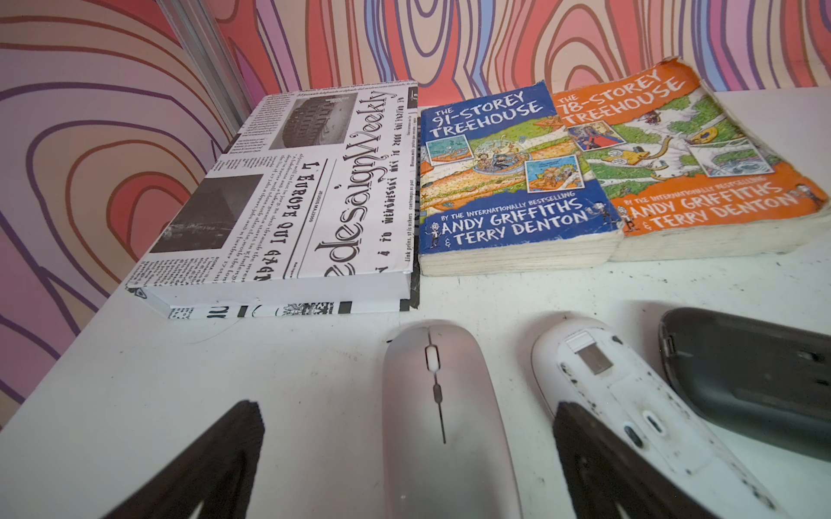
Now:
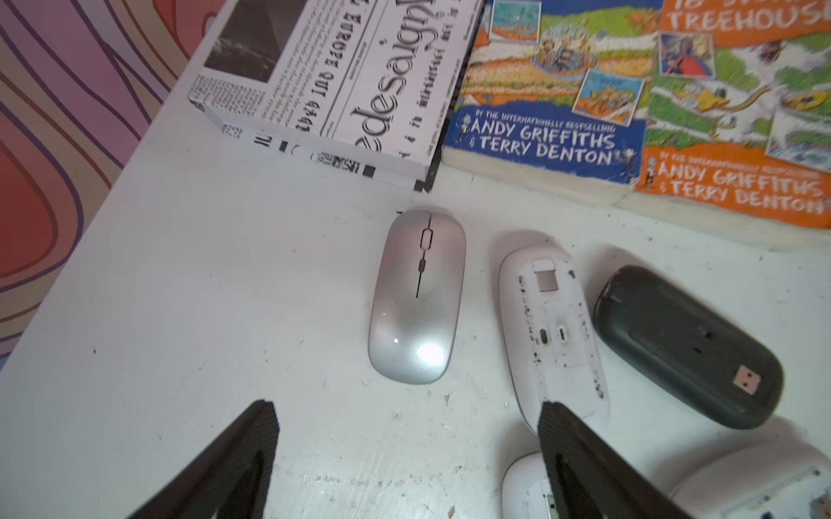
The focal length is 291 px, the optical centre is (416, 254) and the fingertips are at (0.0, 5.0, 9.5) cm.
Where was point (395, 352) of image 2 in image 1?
out of view
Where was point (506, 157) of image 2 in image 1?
[486, 245]
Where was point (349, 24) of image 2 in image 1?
[304, 183]
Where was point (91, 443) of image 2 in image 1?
out of view
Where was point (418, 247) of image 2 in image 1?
[426, 371]
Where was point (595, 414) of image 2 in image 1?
out of view
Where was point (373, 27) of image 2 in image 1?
[326, 179]
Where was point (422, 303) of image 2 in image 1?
[455, 451]
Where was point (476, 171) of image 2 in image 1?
[460, 271]
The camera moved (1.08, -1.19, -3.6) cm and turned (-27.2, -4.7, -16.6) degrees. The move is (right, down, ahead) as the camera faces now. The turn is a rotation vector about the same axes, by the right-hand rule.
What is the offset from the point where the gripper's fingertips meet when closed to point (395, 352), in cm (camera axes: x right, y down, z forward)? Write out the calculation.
Same point in image 1: out of view, so can't triangulate
Depth by eye ≈ 18.8 cm
Right of the camera ≈ -1.3 cm
Down from the camera ≈ 5.9 cm
From the fingertips = (right, down, depth) - fingertips = (-1.3, 5.9, 18.8) - (0.0, 5.0, 9.5) = (-1.3, 0.9, 9.3) cm
Between the fingers? no
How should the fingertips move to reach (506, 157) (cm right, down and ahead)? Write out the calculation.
Same point in image 1: (486, 245)
Lens distortion: small
Corrected for the turn = (486, 245) rotated by (27.2, 4.7, 16.6) degrees = (544, 122)
Shift in x = 544 - 506 = 38 px
Pixels from centre = 544 - 416 = 128 px
Depth = (focal length · move right - pixels from centre · move ahead) / shift = (291 · 1.08 - 128 · (-3.6)) / 38 = (314.28 - (-460.8)) / 38 = 775.08 / 38 = 20.4 cm
Right of the camera ≈ 6.3 cm
Down from the camera ≈ -6.4 cm
From the fingertips = (right, down, depth) - fingertips = (6.3, -6.4, 20.4) - (0.0, 5.0, 9.5) = (6.3, -11.4, 10.9) cm
Between the fingers? no
